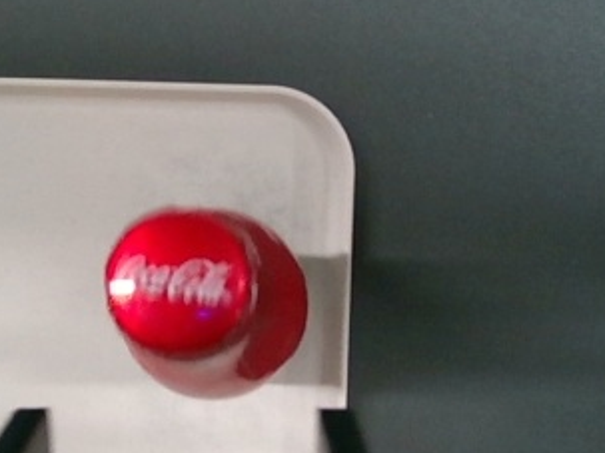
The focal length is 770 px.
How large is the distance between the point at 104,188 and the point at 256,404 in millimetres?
108

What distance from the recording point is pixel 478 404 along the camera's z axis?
32.2 centimetres

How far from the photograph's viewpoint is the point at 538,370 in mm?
323

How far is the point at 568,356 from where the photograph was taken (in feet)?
1.063

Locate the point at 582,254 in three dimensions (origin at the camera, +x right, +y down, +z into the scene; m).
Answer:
(0.112, 0.011, 0.325)

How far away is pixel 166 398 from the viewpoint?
1.028ft

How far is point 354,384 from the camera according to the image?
32.0cm

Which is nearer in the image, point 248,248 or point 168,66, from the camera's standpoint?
point 248,248

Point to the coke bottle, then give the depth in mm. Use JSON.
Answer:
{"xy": [196, 300], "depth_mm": 186}

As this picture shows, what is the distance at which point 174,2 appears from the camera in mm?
319

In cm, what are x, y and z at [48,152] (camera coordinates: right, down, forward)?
(-10.7, -3.1, 31.4)

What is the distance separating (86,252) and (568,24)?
0.222 meters

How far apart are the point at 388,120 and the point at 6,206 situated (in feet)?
0.537

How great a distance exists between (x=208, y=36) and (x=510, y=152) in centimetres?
13.4

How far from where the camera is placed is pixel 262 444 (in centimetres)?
31.4

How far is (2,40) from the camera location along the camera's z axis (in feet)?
1.034

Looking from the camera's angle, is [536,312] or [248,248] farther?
[536,312]

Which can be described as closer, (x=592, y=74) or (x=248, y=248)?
(x=248, y=248)
